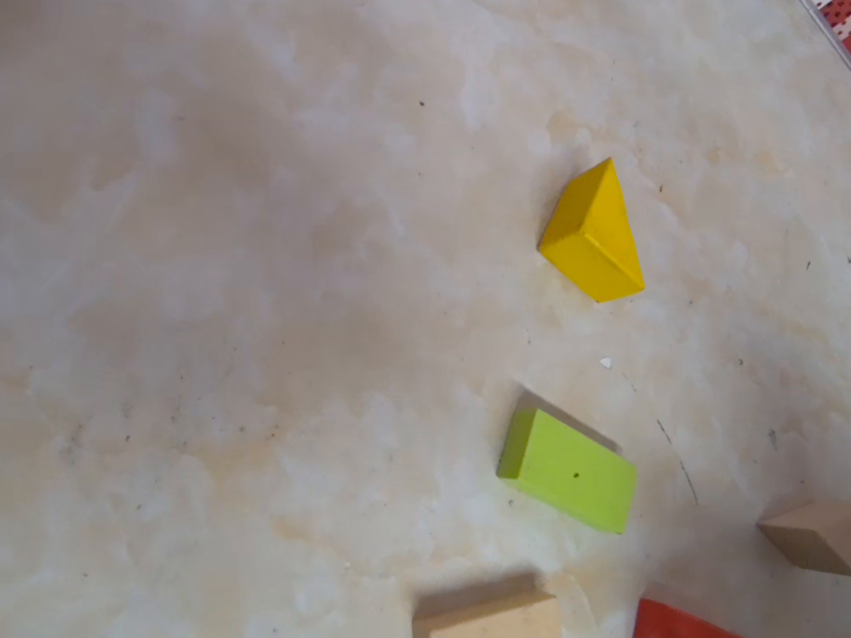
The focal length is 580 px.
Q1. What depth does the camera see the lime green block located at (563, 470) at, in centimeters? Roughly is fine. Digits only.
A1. 24

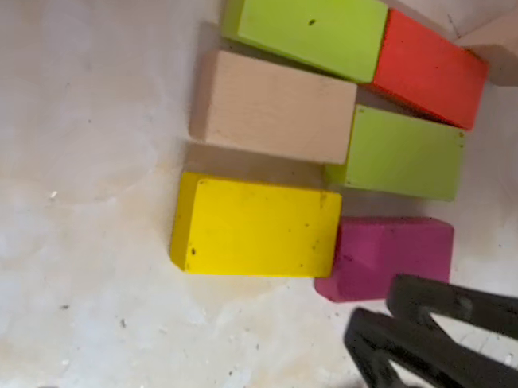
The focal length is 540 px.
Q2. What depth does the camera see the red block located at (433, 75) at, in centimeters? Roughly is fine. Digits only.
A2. 22

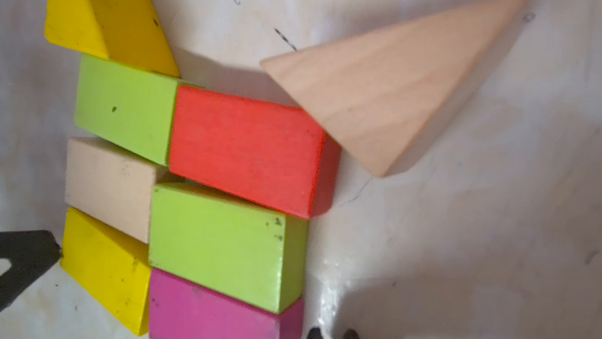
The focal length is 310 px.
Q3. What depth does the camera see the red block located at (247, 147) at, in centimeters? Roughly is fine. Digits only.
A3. 10

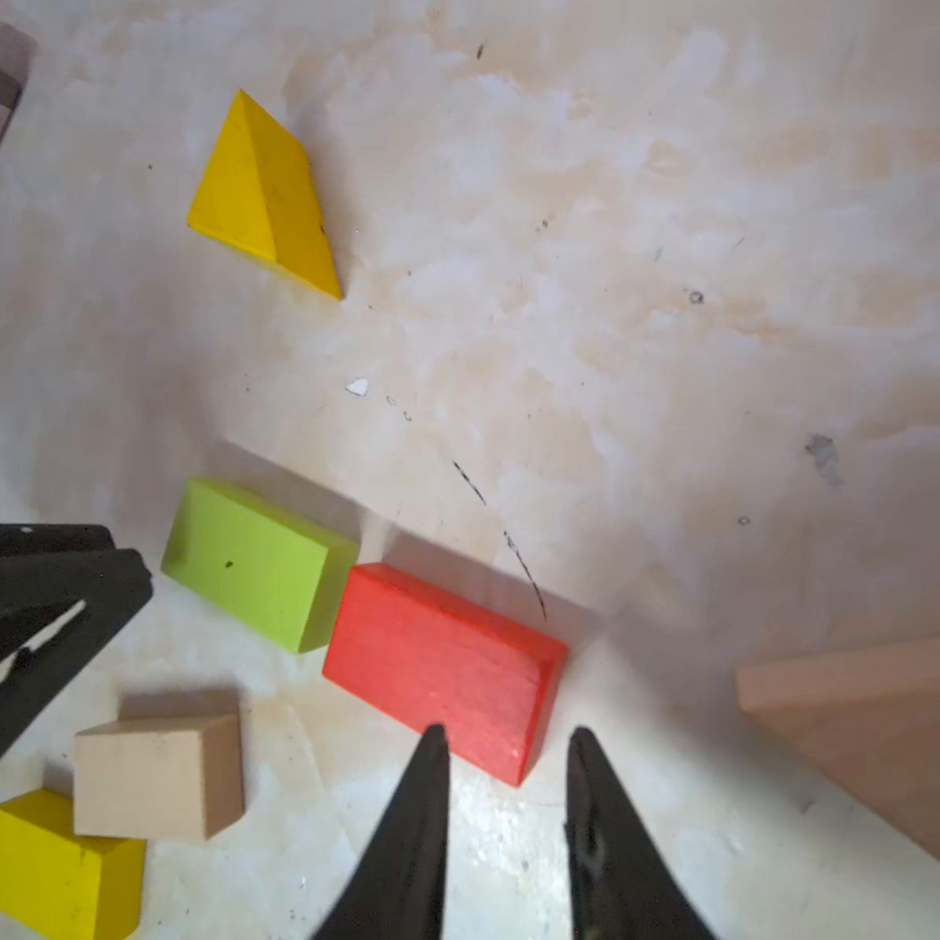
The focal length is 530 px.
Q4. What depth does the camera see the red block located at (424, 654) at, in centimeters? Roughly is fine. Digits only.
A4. 13

